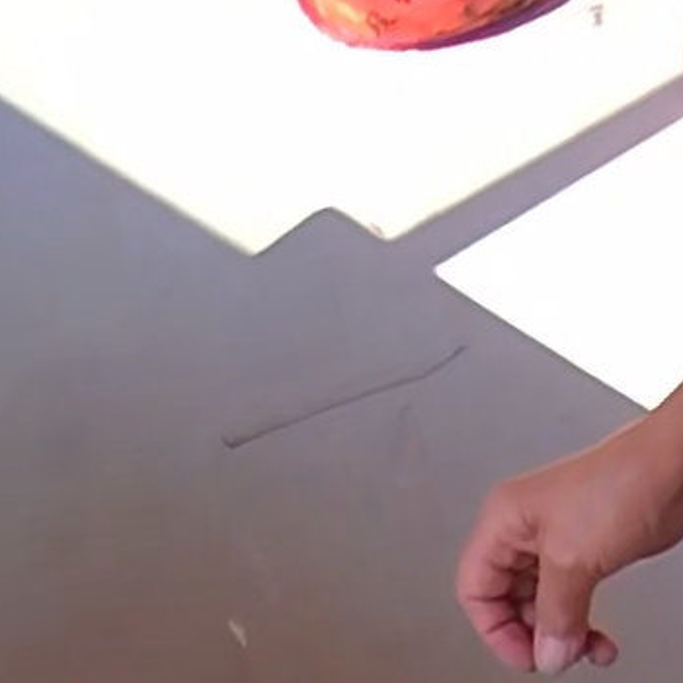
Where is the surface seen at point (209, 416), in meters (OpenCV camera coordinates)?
(-0.158, 0.091, 1.364)

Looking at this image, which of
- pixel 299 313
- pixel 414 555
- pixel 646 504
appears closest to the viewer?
pixel 646 504

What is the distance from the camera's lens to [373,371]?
1.195m

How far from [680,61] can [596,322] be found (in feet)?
1.582

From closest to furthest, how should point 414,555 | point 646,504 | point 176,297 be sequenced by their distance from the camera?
point 646,504, point 414,555, point 176,297

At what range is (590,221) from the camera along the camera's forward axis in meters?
1.374

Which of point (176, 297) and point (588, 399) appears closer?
point (588, 399)

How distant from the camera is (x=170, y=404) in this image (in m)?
1.353

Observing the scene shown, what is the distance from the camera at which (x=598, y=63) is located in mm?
1541

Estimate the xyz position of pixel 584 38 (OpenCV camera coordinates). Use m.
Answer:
(0.331, -0.414, 1.520)

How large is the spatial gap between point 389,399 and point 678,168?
1.680ft

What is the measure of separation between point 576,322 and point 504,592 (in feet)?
2.949

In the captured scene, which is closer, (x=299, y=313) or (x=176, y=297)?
(x=299, y=313)

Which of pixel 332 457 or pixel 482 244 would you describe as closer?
pixel 332 457

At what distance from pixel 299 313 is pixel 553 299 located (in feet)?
1.045

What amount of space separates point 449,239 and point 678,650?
1.790 feet

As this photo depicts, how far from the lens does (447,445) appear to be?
1181mm

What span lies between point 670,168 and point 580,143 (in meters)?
0.134

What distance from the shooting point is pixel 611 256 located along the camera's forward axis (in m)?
1.386

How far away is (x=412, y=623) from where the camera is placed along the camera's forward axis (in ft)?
3.683

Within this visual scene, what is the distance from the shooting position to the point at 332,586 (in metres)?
1.119

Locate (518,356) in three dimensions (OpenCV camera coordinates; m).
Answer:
(0.195, 0.016, 1.231)

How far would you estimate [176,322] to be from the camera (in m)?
1.383
